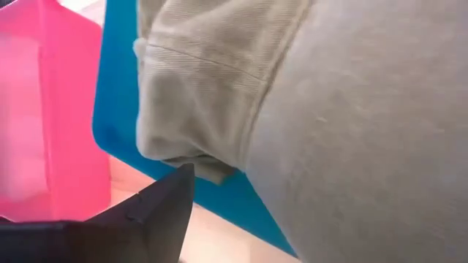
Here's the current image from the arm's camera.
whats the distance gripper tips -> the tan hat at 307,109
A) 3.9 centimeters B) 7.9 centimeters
A) 3.9 centimeters
